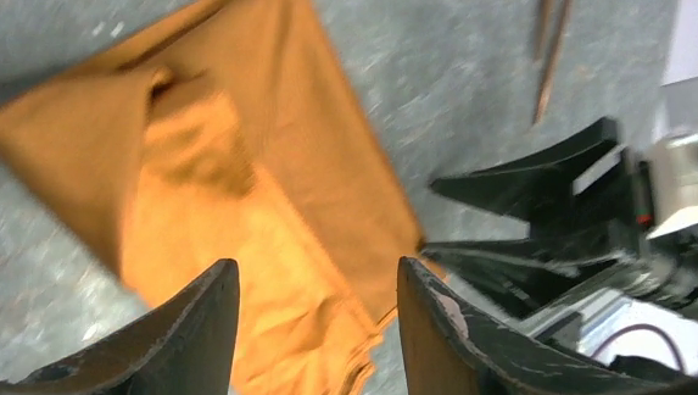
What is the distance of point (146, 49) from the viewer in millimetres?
218

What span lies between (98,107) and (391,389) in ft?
1.03

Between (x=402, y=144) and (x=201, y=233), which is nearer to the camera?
(x=201, y=233)

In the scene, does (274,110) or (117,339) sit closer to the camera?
(117,339)

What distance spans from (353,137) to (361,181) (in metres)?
0.03

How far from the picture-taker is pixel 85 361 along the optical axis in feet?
0.25

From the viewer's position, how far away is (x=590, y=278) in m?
0.29

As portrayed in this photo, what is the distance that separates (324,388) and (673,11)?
635 millimetres

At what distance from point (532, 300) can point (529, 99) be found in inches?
7.81

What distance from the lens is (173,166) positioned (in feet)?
0.73

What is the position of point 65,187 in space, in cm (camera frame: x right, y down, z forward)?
(-10.5, -0.4, 18.8)

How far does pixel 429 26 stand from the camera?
344 millimetres

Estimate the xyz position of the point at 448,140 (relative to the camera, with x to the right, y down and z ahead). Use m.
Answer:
(0.072, -0.041, 0.388)

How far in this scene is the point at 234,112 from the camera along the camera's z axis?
0.751 ft

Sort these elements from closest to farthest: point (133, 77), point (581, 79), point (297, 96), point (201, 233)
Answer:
1. point (133, 77)
2. point (201, 233)
3. point (297, 96)
4. point (581, 79)

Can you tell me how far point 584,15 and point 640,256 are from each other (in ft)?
1.00

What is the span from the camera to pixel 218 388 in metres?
0.11

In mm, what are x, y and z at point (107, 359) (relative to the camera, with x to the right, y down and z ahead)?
(-36, 24, 77)

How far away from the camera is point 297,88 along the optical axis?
0.27 meters

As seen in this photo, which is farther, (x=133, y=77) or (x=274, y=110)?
(x=274, y=110)

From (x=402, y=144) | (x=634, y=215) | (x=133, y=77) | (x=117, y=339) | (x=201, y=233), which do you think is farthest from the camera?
(x=402, y=144)

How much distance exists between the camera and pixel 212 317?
107mm

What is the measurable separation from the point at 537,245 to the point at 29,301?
26.0 cm
